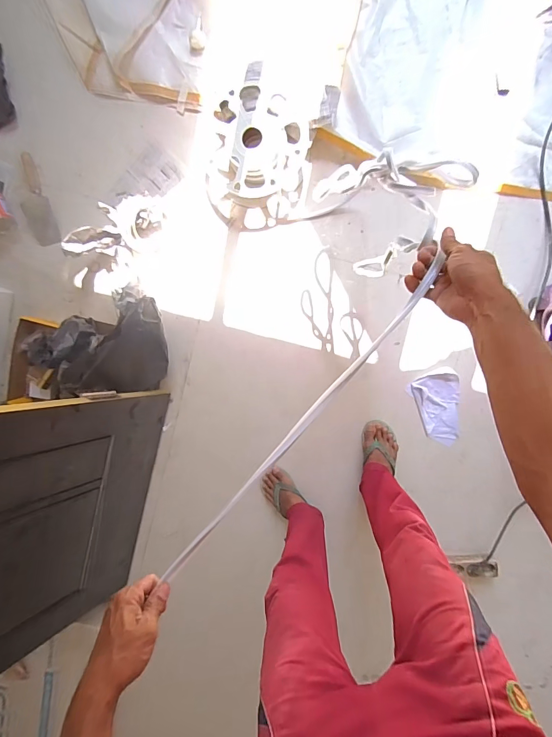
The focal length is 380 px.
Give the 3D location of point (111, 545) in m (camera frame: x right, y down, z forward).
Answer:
(-0.515, 0.553, 1.185)

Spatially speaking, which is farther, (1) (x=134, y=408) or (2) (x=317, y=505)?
(2) (x=317, y=505)

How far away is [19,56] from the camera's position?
1179 millimetres

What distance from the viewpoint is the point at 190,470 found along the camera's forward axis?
4.184 ft

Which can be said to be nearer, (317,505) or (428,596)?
(428,596)

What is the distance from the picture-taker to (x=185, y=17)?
1124 millimetres

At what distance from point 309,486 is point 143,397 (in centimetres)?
60.8

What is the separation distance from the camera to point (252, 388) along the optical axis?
4.020ft

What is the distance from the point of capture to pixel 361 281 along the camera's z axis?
1.14 meters

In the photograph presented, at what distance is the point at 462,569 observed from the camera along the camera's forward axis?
3.743 feet

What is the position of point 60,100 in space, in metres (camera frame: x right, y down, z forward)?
(-0.662, -0.823, 1.168)

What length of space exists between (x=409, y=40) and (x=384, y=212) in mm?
482

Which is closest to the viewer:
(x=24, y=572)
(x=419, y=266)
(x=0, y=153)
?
(x=419, y=266)

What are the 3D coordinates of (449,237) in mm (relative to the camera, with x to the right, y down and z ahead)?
(233, -177, 511)

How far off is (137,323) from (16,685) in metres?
1.42

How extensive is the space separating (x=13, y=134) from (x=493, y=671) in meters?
1.73

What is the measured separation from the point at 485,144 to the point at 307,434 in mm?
1013

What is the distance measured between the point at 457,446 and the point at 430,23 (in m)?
1.21

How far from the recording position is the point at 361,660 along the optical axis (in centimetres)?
117.2

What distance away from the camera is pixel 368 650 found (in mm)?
1180

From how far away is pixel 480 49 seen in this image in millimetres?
1053

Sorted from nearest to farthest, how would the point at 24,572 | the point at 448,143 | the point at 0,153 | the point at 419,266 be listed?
1. the point at 419,266
2. the point at 24,572
3. the point at 448,143
4. the point at 0,153
